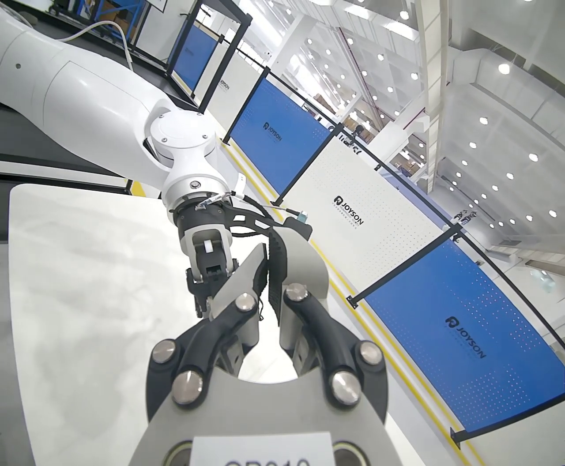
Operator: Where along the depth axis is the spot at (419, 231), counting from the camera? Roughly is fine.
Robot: roughly 1.3 meters
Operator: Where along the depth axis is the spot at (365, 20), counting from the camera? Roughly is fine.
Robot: roughly 3.0 meters
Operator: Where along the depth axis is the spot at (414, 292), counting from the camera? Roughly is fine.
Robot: roughly 1.4 meters
